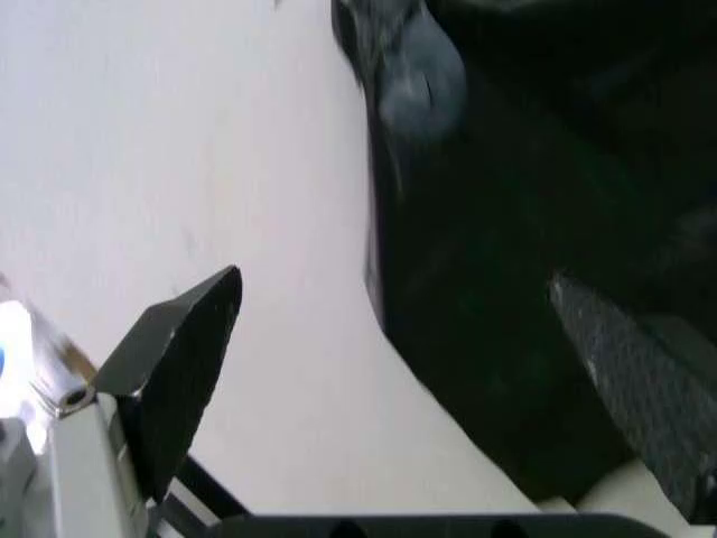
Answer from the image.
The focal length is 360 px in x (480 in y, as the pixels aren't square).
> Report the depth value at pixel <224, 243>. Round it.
approximately 19 inches
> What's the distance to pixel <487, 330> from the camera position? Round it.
approximately 14 inches
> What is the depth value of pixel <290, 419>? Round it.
approximately 24 inches
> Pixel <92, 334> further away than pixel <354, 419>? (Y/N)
Y
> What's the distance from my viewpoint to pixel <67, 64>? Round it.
approximately 18 inches
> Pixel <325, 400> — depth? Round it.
approximately 22 inches
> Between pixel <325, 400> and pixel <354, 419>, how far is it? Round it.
approximately 2 inches
